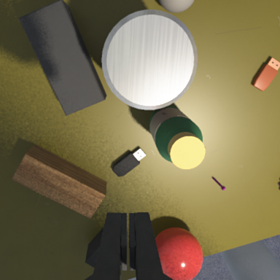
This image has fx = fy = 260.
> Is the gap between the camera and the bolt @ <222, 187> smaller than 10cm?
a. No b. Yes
a
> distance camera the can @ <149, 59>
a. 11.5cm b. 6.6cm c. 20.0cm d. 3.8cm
c
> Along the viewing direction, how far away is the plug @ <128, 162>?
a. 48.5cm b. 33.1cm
b
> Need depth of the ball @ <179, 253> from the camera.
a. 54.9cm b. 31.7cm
b
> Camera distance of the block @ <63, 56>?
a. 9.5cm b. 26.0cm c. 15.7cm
b
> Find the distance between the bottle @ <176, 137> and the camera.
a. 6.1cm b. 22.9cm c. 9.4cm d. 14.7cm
b
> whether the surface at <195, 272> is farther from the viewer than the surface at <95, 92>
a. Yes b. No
a
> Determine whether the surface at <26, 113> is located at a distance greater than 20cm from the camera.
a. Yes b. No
a
